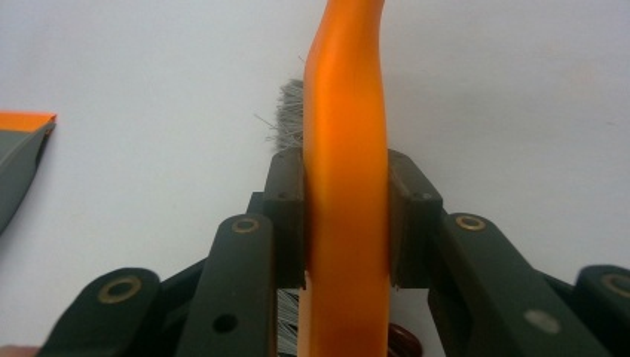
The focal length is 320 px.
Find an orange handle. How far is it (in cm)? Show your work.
Position in the image: (343, 305)
Endpoints: (307, 177), (387, 179)
Size in the image = sqrt((387 - 307)^2 + (179 - 177)^2) = 80 px
Actual size ≈ 2.1 cm
Depth = focal length * actual size / size in the image = 320 * 2.1 / 80 = 8.4 cm
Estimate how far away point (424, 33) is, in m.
0.15
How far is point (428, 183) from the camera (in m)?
0.08
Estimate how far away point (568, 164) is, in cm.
11.6
